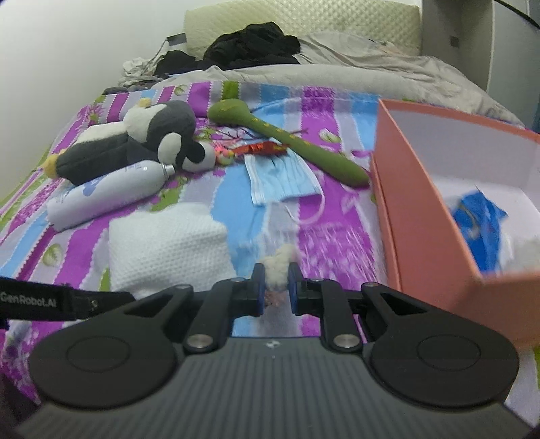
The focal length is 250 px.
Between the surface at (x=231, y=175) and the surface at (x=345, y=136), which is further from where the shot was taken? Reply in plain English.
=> The more distant is the surface at (x=345, y=136).
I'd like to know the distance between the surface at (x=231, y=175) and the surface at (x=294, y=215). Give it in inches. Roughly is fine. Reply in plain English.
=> 5in
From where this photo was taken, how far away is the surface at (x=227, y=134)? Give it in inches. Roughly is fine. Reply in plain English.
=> The surface at (x=227, y=134) sits about 20in away.
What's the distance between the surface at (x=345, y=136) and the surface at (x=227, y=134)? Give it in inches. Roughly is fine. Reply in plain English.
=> approx 9in
